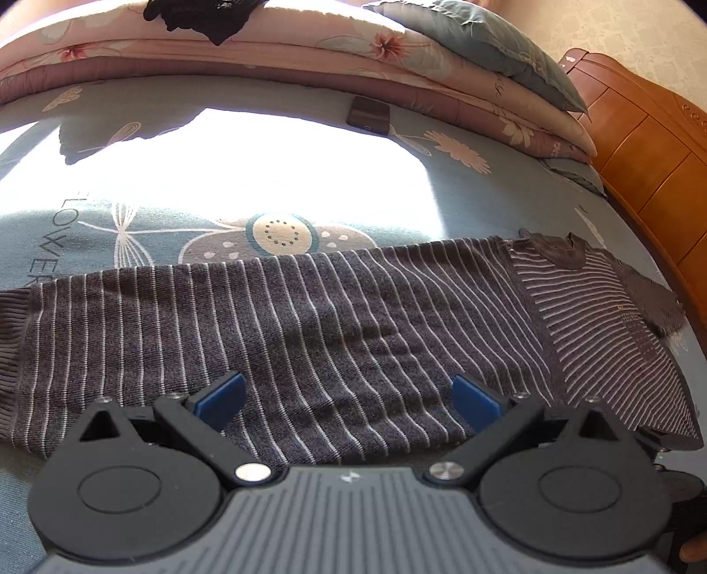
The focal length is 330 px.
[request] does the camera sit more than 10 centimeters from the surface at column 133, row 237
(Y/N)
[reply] Y
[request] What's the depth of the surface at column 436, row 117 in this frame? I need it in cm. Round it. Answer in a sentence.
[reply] I'd say 71 centimeters.
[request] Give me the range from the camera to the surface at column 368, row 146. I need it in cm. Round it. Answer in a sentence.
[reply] It's 45 centimeters away.
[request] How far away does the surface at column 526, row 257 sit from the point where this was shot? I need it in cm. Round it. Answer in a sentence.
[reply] It's about 40 centimeters away.
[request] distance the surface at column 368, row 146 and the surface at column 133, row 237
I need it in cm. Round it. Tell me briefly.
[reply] Looks like 35 centimeters.
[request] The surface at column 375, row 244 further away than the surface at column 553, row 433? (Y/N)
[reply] Y
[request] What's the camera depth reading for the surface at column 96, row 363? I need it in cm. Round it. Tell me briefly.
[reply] Roughly 15 centimeters.
